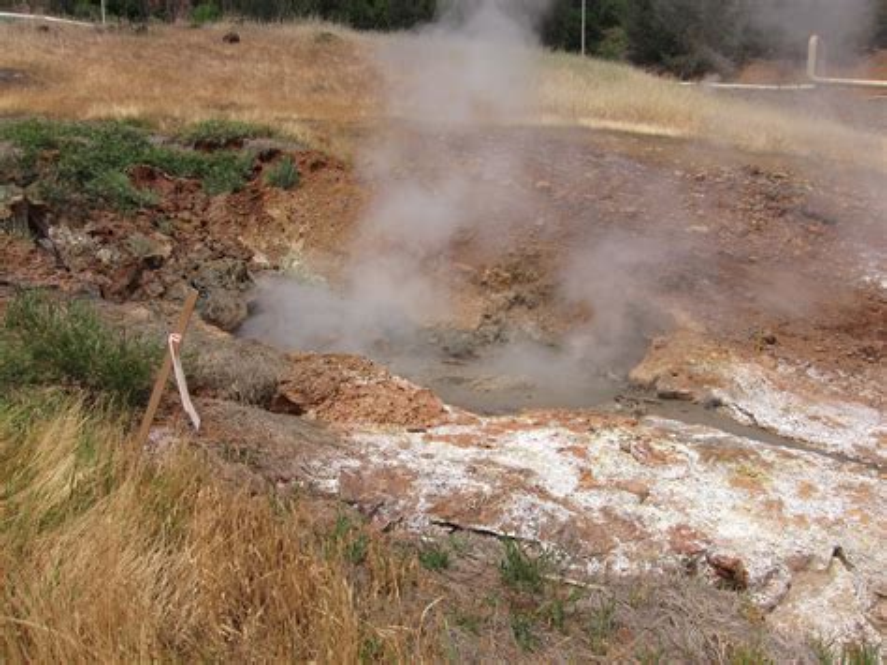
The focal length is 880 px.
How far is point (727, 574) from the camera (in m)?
3.387
